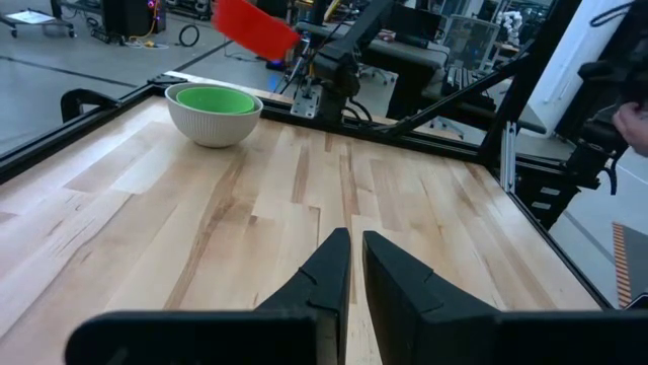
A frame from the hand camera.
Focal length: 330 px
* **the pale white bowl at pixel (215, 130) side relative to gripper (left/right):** Left.
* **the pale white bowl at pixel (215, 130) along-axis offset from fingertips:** 38.7 centimetres.
